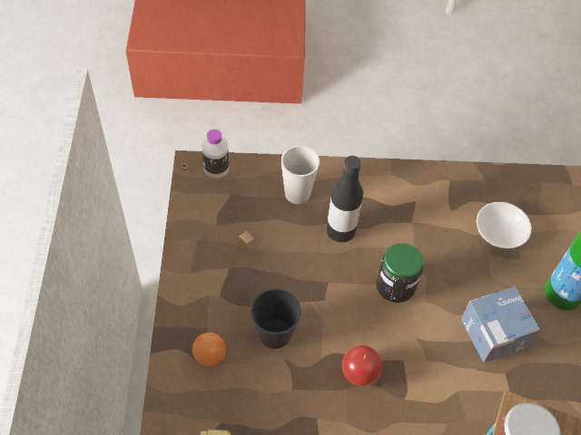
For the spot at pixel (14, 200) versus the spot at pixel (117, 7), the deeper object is the spot at pixel (117, 7).
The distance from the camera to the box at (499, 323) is 1.5m.
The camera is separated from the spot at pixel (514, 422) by 1.2m.
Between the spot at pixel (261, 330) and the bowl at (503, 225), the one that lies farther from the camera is the bowl at (503, 225).
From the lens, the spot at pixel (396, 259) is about 1.5m away.
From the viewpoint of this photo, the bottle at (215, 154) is 1.6m away.
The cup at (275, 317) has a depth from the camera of 1.5m.
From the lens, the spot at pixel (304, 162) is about 1.6m away.
